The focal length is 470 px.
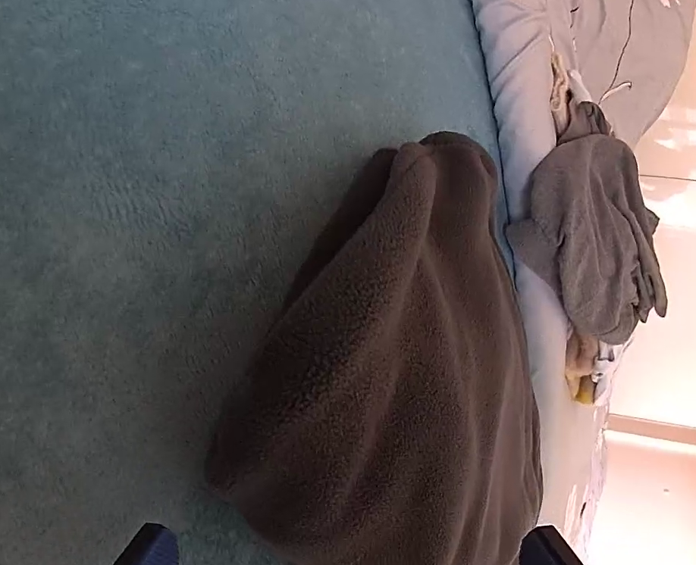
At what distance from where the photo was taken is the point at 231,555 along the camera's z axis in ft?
0.486

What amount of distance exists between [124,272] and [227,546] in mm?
105

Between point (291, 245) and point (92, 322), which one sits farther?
point (291, 245)

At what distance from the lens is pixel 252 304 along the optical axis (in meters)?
0.167

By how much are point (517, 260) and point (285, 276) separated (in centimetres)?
31.0

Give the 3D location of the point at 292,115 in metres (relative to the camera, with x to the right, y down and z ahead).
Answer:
(-0.022, -0.071, 0.185)

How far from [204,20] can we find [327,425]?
0.148 m

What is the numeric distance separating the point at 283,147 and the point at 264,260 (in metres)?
0.048

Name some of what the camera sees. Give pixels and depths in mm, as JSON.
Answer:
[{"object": "dark grey fleece garment", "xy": [398, 410], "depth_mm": 149}]

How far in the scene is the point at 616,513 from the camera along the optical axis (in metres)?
2.464

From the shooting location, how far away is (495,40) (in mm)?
361

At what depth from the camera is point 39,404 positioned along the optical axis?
10.0 cm

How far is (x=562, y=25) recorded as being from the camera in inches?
19.38

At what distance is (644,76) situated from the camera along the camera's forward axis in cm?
74.3

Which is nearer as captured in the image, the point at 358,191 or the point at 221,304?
the point at 221,304

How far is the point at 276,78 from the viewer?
0.582 feet

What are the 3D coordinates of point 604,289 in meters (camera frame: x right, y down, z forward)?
(0.254, -0.005, 0.416)

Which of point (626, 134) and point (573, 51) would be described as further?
point (626, 134)
